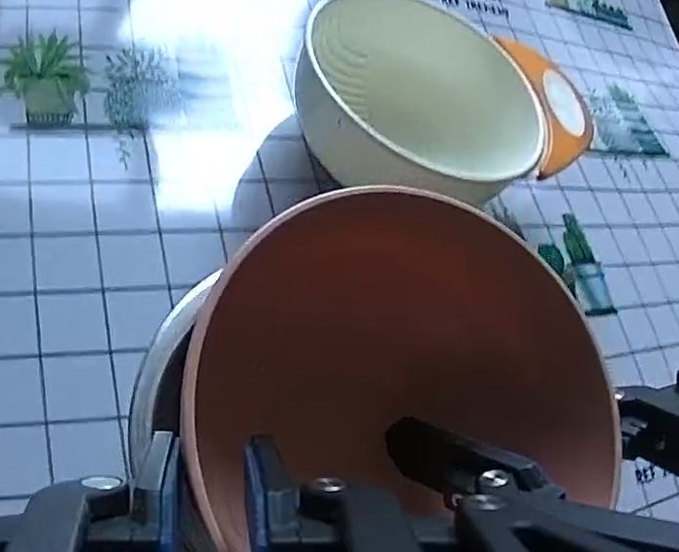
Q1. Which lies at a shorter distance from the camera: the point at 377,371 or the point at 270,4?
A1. point at 377,371

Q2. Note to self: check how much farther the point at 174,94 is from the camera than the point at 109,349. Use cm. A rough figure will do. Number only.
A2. 7

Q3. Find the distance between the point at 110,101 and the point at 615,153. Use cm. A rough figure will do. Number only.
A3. 30

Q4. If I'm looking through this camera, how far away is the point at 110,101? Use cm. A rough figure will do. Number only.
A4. 29

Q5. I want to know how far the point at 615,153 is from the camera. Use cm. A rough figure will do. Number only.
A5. 42

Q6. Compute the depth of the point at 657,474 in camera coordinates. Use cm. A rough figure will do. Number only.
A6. 30

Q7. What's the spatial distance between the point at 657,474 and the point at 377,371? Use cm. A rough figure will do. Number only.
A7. 18

